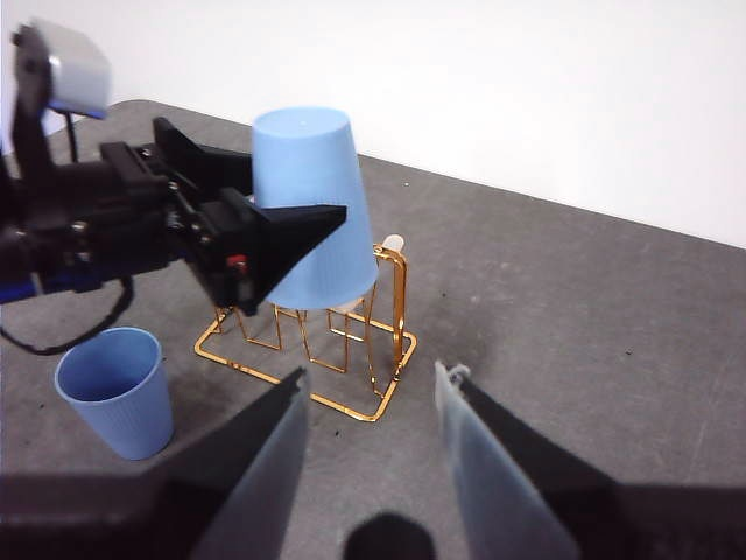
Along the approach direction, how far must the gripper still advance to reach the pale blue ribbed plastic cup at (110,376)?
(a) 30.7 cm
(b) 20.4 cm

a

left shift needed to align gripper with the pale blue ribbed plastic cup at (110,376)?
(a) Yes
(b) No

a

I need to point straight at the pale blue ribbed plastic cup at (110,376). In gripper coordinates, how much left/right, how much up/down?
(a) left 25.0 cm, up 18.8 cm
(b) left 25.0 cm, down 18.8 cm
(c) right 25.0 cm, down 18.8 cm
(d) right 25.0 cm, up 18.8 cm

b

